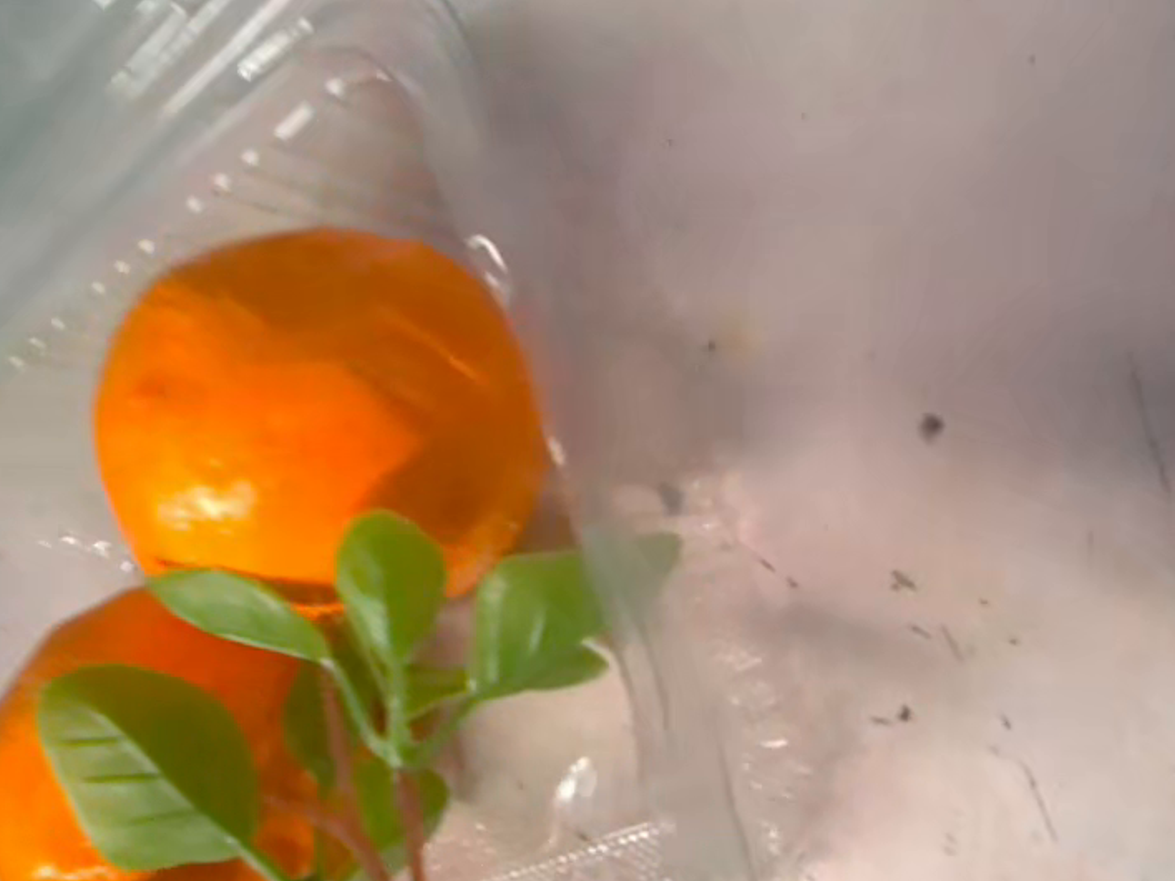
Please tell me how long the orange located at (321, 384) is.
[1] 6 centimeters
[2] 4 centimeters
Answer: 1
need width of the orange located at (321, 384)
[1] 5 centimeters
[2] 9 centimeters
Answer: 1
